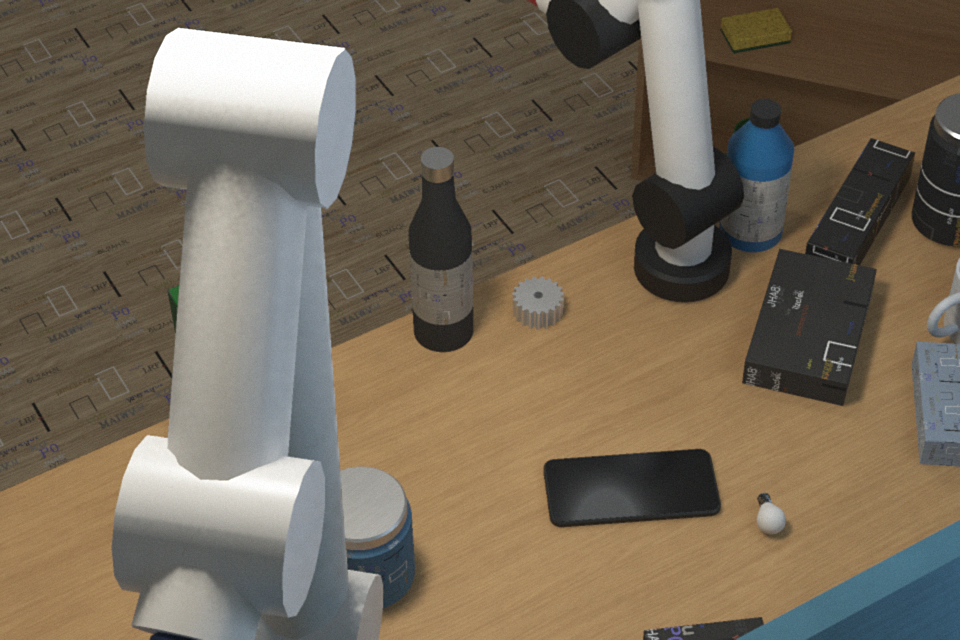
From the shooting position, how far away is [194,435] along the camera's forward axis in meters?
1.128

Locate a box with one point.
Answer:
(809, 327)

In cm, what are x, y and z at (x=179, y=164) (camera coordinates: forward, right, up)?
(113.2, -17.5, 9.1)

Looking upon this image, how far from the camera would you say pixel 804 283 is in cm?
192.8

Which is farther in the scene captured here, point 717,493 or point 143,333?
point 143,333

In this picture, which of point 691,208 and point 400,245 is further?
point 400,245

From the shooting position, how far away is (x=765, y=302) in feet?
6.268

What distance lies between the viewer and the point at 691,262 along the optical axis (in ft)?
6.370

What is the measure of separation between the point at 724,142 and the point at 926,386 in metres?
1.672

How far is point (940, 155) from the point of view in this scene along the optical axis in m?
1.931

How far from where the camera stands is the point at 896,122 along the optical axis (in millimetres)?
2142

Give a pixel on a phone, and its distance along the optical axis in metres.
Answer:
[631,487], 1.788 metres

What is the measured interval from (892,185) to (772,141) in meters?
0.177

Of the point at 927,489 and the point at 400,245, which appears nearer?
the point at 927,489

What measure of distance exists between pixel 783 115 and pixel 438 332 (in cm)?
166.6

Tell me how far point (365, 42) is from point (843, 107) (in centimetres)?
92.1

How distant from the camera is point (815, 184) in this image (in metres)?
2.075

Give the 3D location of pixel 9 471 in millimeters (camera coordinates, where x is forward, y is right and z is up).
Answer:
(2983, -723, -233)

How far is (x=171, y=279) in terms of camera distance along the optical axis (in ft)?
10.700
